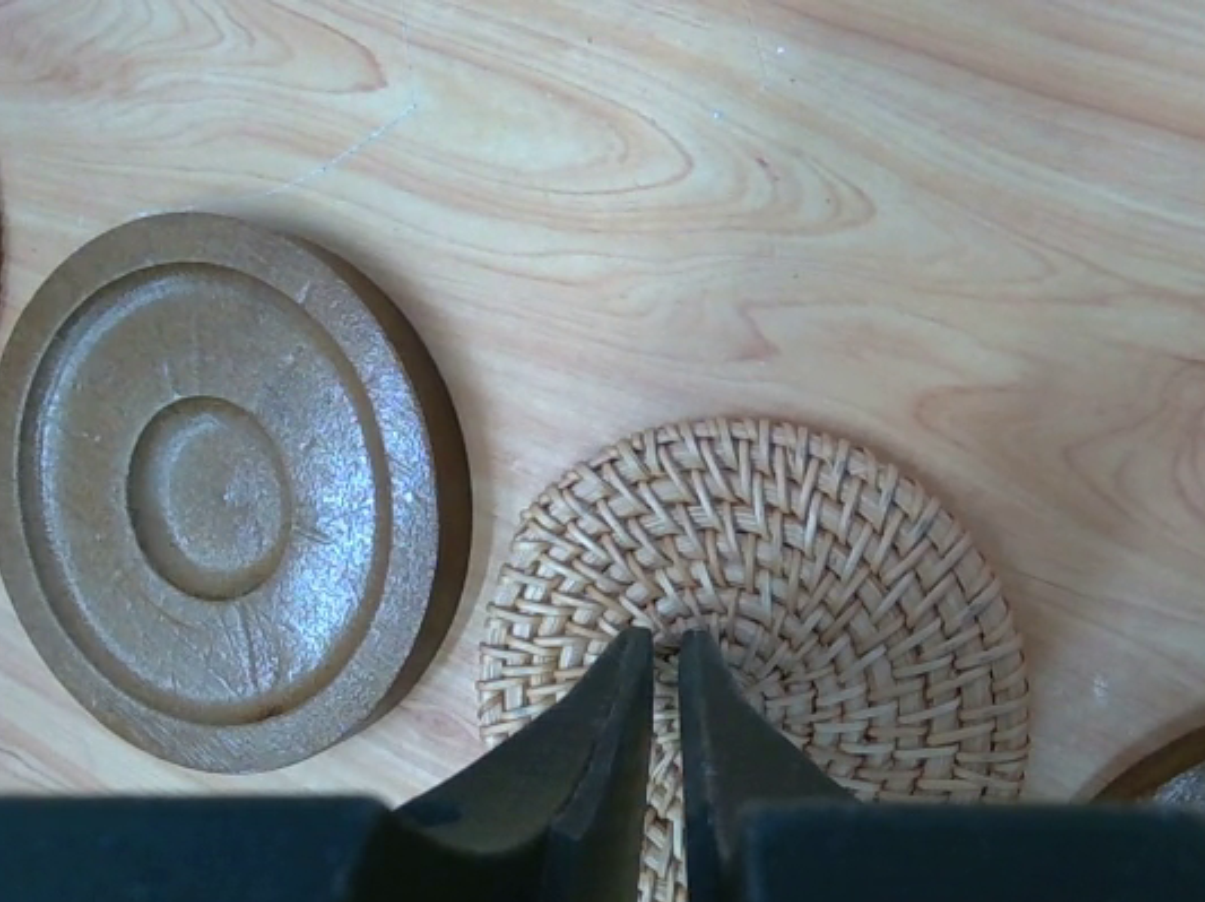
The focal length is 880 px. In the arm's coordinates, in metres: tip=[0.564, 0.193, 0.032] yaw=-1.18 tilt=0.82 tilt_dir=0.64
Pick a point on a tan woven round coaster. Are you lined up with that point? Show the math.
Tan woven round coaster: pixel (853, 604)
Going straight down, the gripper lands at: (674, 645)
Error right in the picture ≈ 0.030 m
Error up in the picture ≈ 0.008 m
Picture right, in the arm's axes = (cos(yaw), sin(yaw)) = (cos(-1.18), sin(-1.18)) = (0.381, -0.925)
Picture up, in the arm's axes = (-sin(yaw), cos(yaw)) = (0.925, 0.381)
Move = error right × picture right + error up × picture up = 0.030 × (0.381, -0.925) + 0.008 × (0.925, 0.381) = (0.019, -0.025) m
New position = tip + move = (0.564, 0.193) + (0.019, -0.025) = (0.583, 0.168) m
Distance to move = √(0.019² + (-0.025)²) = 0.031 m
Lined up (within 0.02 m)? 0.031 ≥ 0.02, so no
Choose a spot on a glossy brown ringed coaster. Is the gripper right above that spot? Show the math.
Glossy brown ringed coaster: pixel (229, 480)
Going straight down, the gripper lands at: (674, 645)
Error right in the picture ≈ -0.092 m
Error up in the picture ≈ 0.028 m
Picture right, in the arm's axes = (cos(yaw), sin(yaw)) = (cos(-1.18), sin(-1.18)) = (0.381, -0.925)
Picture up, in the arm's axes = (-sin(yaw), cos(yaw)) = (0.925, 0.381)
Move = error right × picture right + error up × picture up = -0.092 × (0.381, -0.925) + 0.028 × (0.925, 0.381) = (-0.009, 0.096) m
New position = tip + move = (0.564, 0.193) + (-0.009, 0.096) = (0.555, 0.289) m
Distance to move = √((-0.009)² + 0.096²) = 0.096 m
Lined up (within 0.02 m)? 0.096 ≥ 0.02, so no
